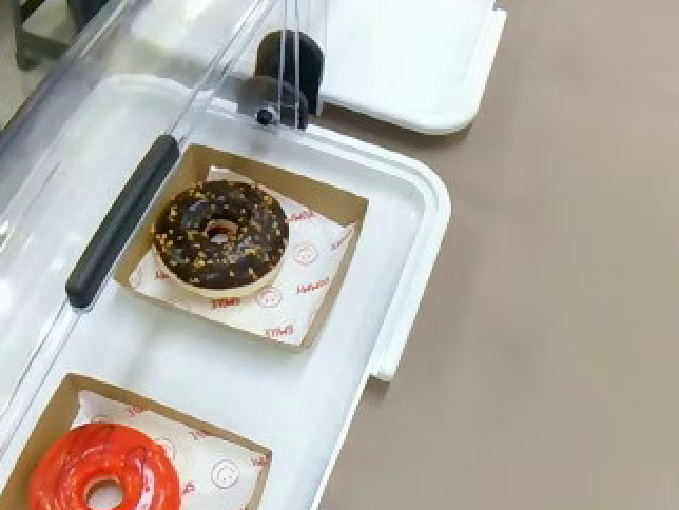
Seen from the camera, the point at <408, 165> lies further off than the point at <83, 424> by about 149 mm.
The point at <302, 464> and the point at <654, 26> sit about 701 mm from each other.
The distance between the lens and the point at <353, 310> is 544 mm.
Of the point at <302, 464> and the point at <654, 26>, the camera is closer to the point at <302, 464>.
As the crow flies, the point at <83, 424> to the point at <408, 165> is 313 mm.
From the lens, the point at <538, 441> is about 543 mm away.
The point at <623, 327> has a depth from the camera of 617 mm.
